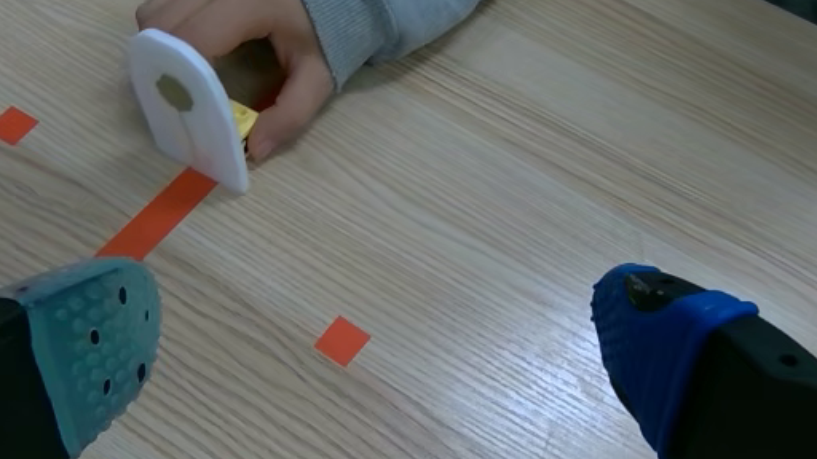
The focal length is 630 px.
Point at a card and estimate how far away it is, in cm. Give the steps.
Position in the image: (187, 104)
Opposite edges: (154, 29), (219, 183)
Size in pixels = √((219 - 154)² + (183 - 29)²) = 167 px
True size ≈ 8.5 cm
Distance = focal length × true size / size in pixels = 630 × 8.5 / 167 = 32.1 cm
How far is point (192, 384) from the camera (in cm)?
28.5
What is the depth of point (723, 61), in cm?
43.1
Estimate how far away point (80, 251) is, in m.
0.308
